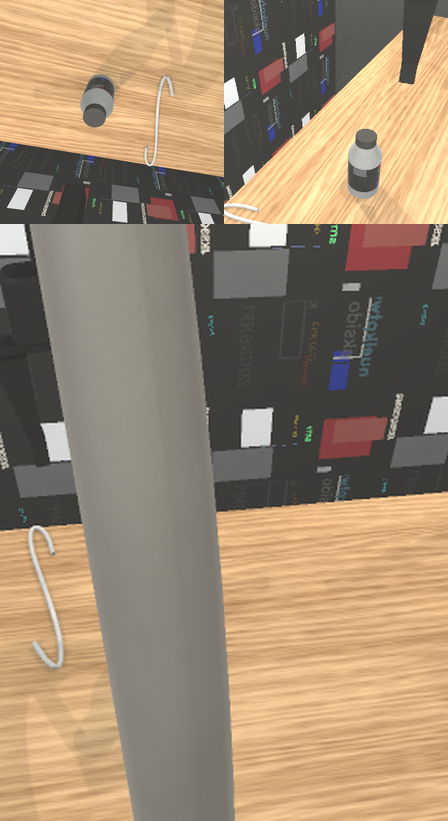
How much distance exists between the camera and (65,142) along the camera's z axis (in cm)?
41.1

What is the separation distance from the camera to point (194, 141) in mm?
399

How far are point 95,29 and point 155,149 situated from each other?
26.5 centimetres

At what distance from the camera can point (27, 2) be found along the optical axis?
284 millimetres

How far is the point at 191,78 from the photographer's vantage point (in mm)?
330

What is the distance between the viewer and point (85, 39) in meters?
0.31

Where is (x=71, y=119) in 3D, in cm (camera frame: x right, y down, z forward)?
(-8.0, 1.4, 38.1)

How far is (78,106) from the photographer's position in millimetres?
366

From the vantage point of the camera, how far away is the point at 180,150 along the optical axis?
0.41 metres

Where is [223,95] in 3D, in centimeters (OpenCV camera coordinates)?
(20.9, -3.1, 34.4)

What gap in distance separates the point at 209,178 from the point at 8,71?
985mm

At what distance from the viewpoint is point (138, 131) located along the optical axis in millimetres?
390

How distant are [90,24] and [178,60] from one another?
0.15m

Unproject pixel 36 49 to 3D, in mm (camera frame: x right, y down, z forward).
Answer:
(-123, -102, 317)

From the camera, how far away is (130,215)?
692 millimetres
